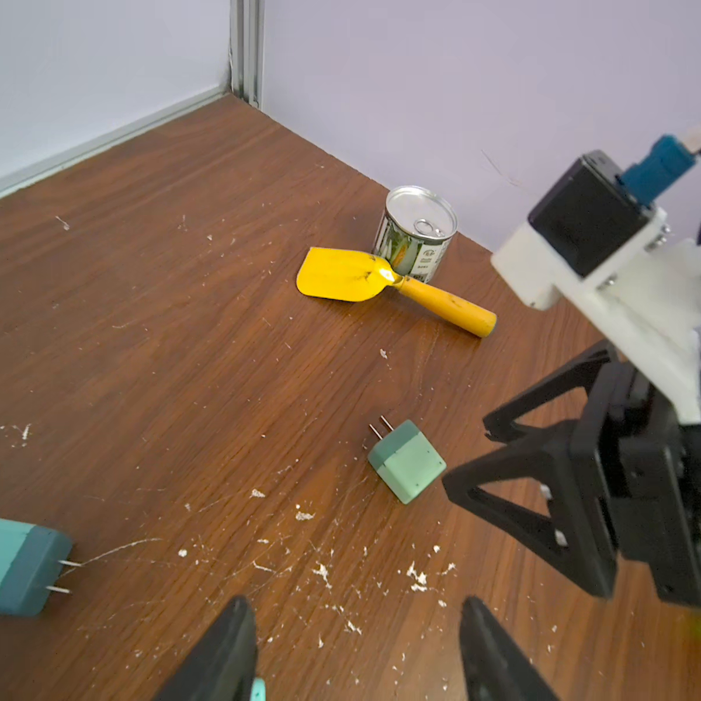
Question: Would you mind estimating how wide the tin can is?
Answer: 69 mm

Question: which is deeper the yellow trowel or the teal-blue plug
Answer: the yellow trowel

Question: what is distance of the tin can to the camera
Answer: 368 mm

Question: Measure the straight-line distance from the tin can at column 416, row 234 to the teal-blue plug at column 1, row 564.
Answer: 366 mm

